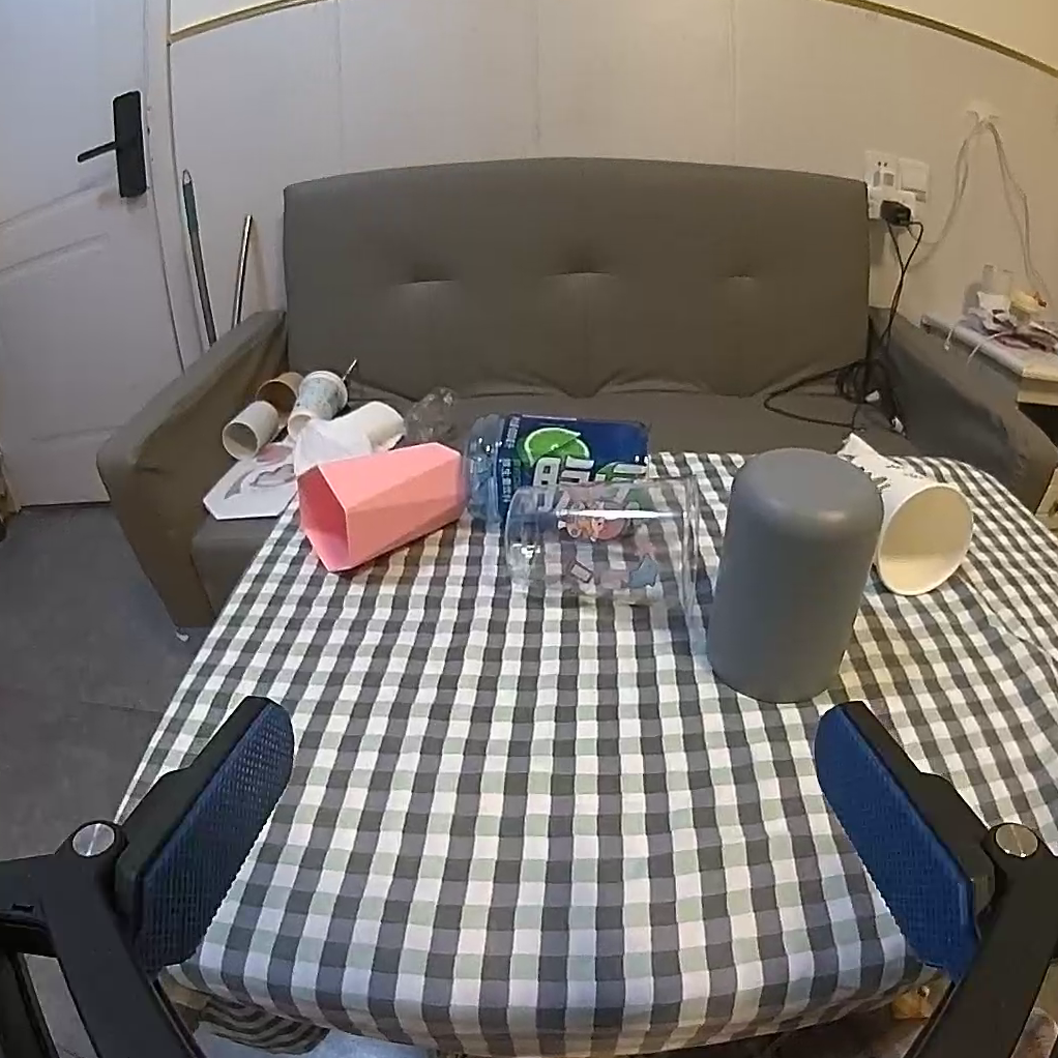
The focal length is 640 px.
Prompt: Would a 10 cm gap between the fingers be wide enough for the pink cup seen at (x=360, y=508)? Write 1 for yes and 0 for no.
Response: 1

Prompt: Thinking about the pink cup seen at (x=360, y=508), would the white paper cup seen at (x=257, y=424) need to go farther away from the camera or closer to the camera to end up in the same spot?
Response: Closer

